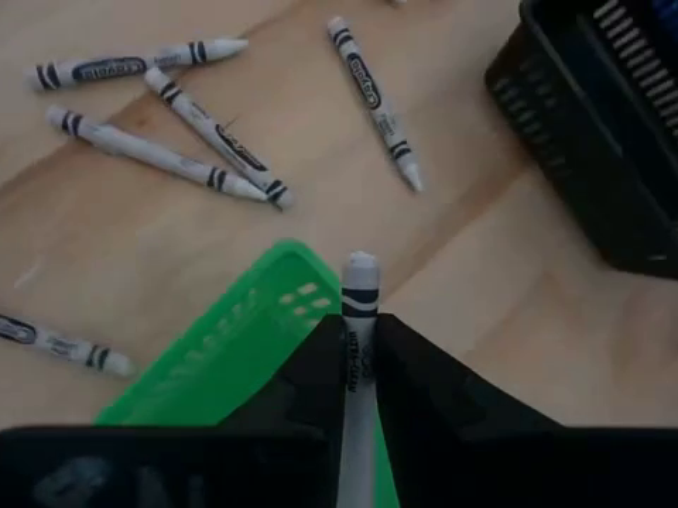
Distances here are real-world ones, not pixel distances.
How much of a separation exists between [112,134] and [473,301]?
18.2cm

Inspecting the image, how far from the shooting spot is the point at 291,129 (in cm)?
21.4

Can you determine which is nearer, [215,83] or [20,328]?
[20,328]

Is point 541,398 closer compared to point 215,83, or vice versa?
point 215,83

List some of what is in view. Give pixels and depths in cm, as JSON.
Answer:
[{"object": "small green slotted plastic tray", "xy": [235, 352], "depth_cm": 18.9}, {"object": "black slotted plastic basket", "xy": [634, 127], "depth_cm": 27.7}, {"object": "silvery-grey paper-wrapped crayon", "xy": [358, 328], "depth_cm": 10.0}]

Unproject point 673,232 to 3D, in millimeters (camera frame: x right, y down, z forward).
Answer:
(141, -9, 198)

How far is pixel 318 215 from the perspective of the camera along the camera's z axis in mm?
212

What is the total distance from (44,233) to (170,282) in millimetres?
52

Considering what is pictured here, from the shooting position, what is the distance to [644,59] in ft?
0.86

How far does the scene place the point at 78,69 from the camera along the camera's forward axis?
182 mm

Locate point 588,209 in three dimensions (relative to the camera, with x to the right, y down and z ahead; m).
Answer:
(0.124, -0.022, 0.233)

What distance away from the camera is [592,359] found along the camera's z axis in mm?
250

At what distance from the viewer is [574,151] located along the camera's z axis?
215 millimetres

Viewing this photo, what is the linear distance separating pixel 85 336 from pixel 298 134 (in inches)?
4.97

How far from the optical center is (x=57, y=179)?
0.18 m

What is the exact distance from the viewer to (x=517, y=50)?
8.13 inches

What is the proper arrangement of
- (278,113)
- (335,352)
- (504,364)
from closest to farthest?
1. (335,352)
2. (278,113)
3. (504,364)

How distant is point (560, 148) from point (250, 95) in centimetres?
14.8
